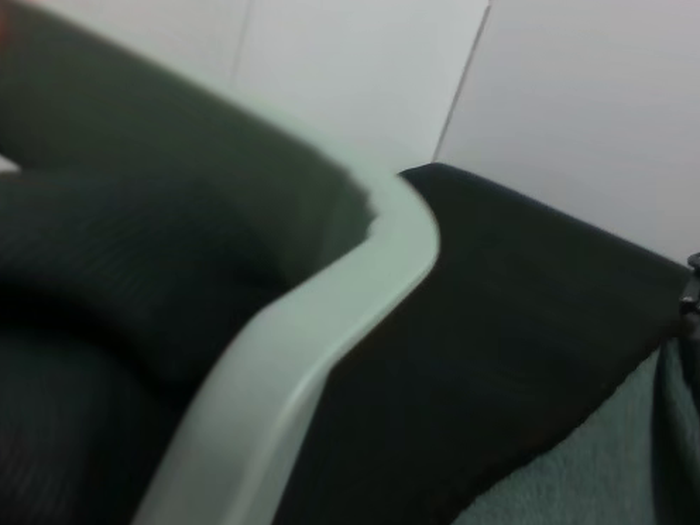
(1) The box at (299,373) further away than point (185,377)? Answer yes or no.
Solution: No.
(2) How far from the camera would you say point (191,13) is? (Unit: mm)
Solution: Around 505 mm.
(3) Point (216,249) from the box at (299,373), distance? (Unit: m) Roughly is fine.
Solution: roughly 0.05 m
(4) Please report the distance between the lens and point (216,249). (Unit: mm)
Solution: Approximately 126 mm.
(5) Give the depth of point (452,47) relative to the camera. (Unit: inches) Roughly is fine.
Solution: That's 31 in.
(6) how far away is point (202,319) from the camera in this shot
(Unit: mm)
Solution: 123 mm.
